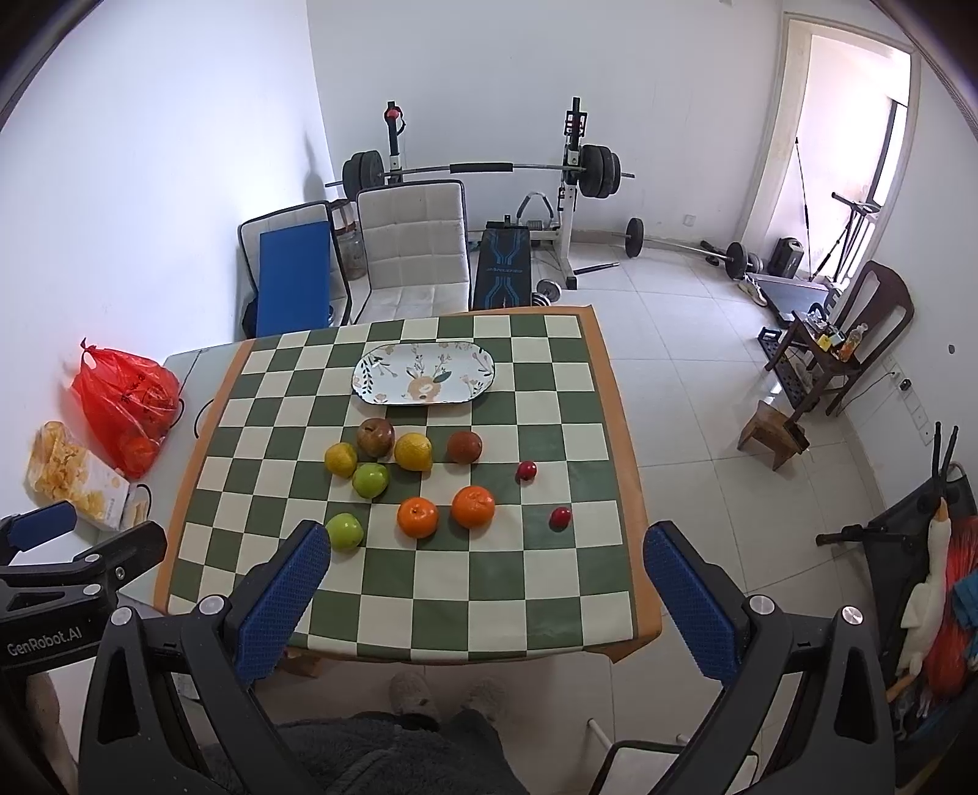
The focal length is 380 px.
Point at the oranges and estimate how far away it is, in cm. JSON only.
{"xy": [417, 517], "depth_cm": 52.4}
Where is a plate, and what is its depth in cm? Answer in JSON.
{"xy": [423, 373], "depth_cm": 73.6}
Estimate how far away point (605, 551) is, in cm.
52.9
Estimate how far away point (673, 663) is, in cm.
94.6
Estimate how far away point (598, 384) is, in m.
0.720
